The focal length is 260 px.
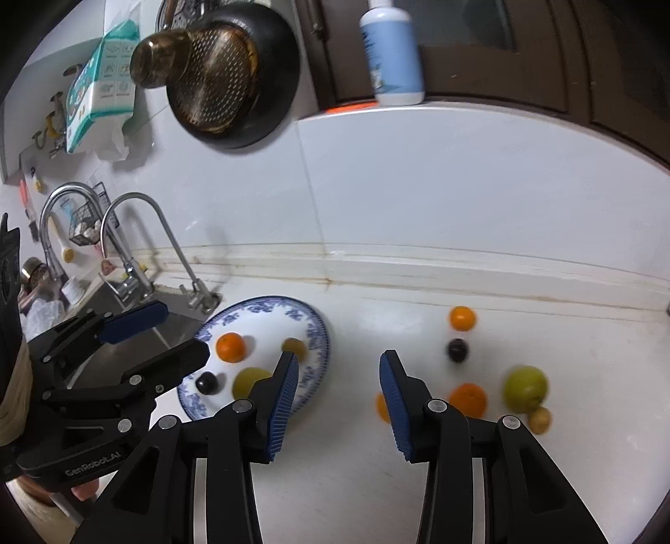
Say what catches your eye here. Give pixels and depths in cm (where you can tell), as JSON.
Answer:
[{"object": "green apple", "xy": [525, 388], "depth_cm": 17.7}, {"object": "plate", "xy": [319, 335], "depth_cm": 31.4}, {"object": "small yellow-brown fruit", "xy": [539, 419], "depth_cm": 16.3}, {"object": "half-hidden orange", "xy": [382, 407]}, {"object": "bench", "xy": [593, 446]}]

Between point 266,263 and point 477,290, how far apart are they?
0.342 metres

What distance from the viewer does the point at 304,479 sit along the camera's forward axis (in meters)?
0.190

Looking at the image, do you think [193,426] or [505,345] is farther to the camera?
[505,345]

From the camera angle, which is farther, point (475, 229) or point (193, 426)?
point (475, 229)

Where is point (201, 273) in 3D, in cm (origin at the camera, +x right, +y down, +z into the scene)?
(-30.3, -3.1, 51.0)

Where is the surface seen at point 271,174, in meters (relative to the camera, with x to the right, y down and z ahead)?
(-0.095, -0.159, 0.330)

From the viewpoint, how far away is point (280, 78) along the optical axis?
212 millimetres

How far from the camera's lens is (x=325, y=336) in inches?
12.15

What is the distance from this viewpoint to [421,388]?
0.292 ft

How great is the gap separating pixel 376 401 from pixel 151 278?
650mm

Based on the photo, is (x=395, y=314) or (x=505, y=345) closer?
(x=505, y=345)

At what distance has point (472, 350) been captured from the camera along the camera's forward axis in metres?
0.268

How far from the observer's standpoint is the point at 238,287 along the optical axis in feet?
1.466

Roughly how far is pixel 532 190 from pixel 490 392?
236 millimetres

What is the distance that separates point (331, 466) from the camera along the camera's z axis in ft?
0.651

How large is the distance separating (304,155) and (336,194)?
6.7cm

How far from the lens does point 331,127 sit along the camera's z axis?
0.861ft
